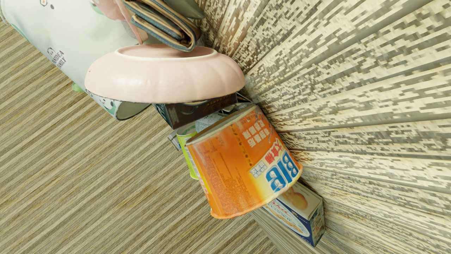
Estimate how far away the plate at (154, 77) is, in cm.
39.5
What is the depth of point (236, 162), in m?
0.411
